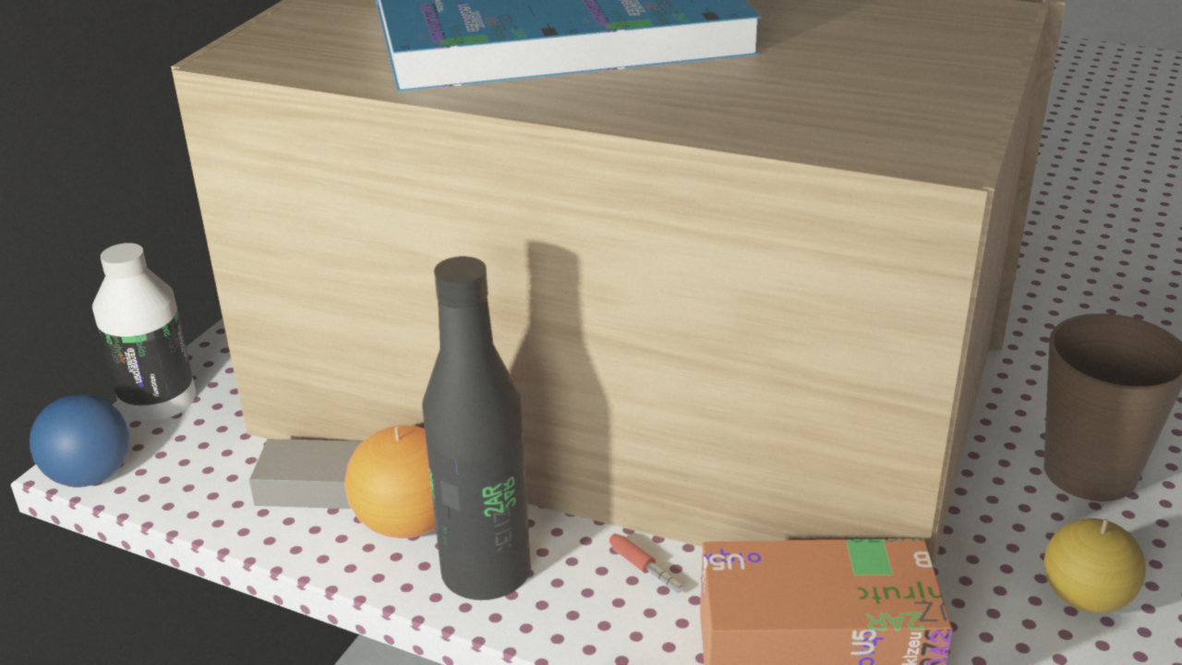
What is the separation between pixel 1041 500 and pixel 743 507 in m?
0.23

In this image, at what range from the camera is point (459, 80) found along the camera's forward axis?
0.81m

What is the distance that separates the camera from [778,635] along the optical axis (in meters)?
0.74

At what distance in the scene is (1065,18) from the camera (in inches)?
155.87

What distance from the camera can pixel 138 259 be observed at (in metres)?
0.97

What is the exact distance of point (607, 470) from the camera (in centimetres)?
88.7

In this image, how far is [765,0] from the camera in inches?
36.62

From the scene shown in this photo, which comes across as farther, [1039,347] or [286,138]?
[1039,347]

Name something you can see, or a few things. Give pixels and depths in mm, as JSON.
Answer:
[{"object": "plug", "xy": [642, 561], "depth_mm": 867}, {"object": "cup", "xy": [1102, 415], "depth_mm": 874}]

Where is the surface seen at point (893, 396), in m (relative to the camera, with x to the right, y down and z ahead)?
(0.177, 0.037, 0.772)

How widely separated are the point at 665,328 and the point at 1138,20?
362.6cm

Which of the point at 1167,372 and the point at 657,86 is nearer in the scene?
the point at 657,86

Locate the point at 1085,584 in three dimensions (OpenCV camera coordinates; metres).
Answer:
(0.302, 0.153, 0.806)

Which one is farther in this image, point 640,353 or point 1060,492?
point 1060,492

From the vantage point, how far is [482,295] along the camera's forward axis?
2.466ft

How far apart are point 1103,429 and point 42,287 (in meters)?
0.92

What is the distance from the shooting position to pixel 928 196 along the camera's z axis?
0.70 metres

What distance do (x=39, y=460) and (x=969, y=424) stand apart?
2.196 feet
